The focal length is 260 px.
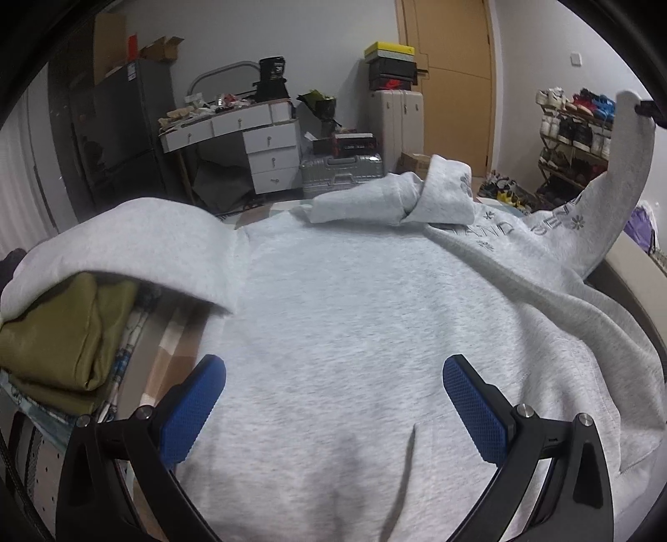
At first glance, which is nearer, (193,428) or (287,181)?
(193,428)

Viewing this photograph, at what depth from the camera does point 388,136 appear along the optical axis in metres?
1.35

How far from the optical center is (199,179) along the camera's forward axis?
1623mm

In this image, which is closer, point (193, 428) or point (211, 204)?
point (193, 428)

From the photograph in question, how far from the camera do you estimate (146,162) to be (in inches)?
53.55

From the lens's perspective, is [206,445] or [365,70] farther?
[365,70]

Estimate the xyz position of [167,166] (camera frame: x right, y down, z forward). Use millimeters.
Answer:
(-1275, -894, 1447)

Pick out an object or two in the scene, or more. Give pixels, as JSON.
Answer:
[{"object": "grey hoodie", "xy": [354, 317]}]

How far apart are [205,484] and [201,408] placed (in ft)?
0.38

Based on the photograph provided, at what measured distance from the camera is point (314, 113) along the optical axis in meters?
1.51

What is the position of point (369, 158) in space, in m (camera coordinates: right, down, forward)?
(0.187, -0.714, 1.293)

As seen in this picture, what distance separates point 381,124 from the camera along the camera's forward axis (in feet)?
4.39

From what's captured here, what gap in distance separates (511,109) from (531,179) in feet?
2.31

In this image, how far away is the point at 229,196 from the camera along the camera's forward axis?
167.1 centimetres

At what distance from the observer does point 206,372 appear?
94 millimetres

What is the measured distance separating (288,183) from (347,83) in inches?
38.01

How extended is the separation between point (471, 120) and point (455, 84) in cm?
36.1

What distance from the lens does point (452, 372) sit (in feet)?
0.33
